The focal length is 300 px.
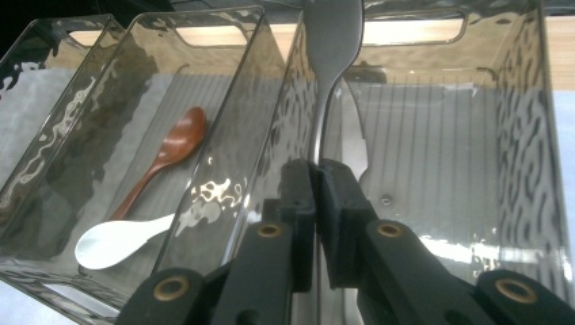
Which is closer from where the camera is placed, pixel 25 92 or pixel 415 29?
pixel 415 29

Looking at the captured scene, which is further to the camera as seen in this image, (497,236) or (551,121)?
(497,236)

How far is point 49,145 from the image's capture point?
0.915ft

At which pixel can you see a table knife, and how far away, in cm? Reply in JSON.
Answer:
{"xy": [354, 142], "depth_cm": 25.2}

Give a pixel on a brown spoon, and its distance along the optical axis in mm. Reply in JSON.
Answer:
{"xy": [172, 145], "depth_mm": 286}

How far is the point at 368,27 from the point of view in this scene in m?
0.239

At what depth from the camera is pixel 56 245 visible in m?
0.296

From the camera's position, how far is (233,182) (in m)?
0.243

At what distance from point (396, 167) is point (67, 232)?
0.326 meters

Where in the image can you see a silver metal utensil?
(330, 41)

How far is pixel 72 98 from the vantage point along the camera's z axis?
290 millimetres

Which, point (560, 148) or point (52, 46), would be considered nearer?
point (560, 148)

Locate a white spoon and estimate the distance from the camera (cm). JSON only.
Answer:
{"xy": [115, 240], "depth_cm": 26.8}

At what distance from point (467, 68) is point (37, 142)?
38.7 cm

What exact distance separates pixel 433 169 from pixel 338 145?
3.04 inches

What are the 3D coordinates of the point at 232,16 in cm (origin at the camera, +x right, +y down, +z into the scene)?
(-4.9, -13.2, 26.4)

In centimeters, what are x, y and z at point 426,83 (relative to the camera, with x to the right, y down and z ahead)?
(12.2, -7.0, 25.7)

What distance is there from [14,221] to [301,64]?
28.5cm

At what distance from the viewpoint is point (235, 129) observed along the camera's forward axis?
0.233 meters

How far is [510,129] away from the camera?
0.642 feet

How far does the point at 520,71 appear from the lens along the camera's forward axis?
190 millimetres
